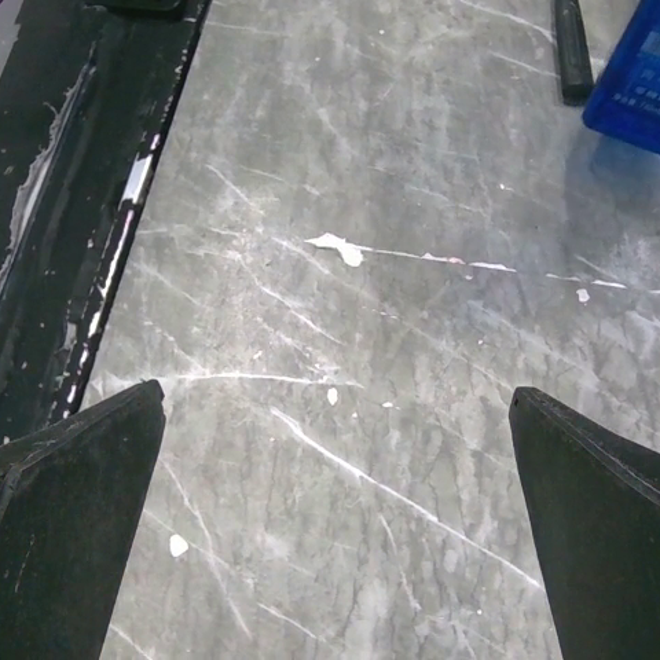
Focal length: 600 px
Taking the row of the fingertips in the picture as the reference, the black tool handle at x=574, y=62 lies above it.
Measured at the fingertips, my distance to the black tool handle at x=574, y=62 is 29.5 cm.
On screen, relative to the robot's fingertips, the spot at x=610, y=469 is lower.
